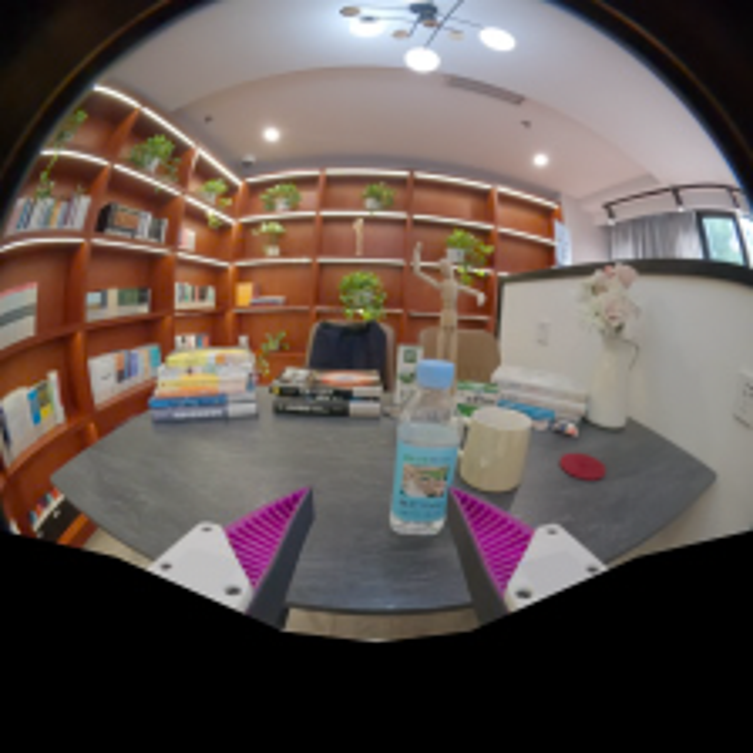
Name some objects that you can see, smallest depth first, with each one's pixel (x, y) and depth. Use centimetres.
1. clear plastic water bottle: [428, 445], 23.3 cm
2. beige mug: [492, 455], 32.0 cm
3. red coaster: [579, 465], 36.2 cm
4. white flower vase: [606, 405], 49.7 cm
5. book: [216, 411], 50.6 cm
6. book: [284, 405], 55.3 cm
7. wooden mannequin figure: [448, 287], 56.9 cm
8. chair: [368, 361], 118.3 cm
9. chair: [479, 358], 124.6 cm
10. green potted plant: [280, 196], 217.8 cm
11. green potted plant: [378, 196], 218.1 cm
12. green potted plant: [465, 250], 224.0 cm
13. green potted plant: [270, 230], 227.4 cm
14. green potted plant: [364, 297], 235.8 cm
15. green potted plant: [277, 341], 259.6 cm

